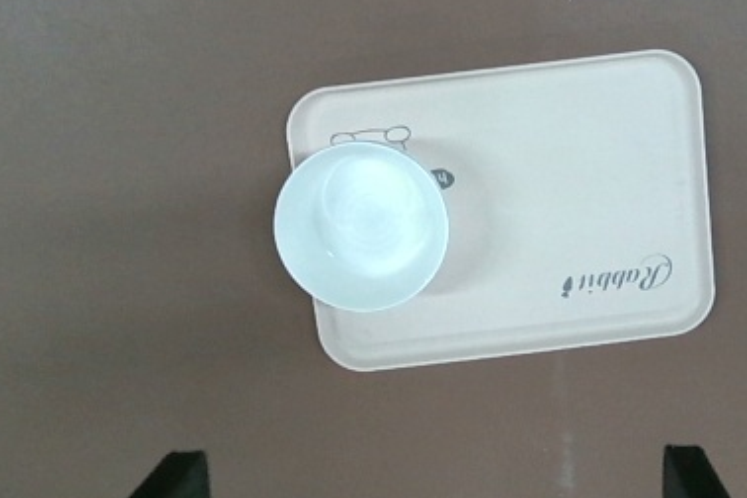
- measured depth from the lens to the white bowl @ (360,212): 22.2 inches
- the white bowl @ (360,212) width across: 4.6 inches
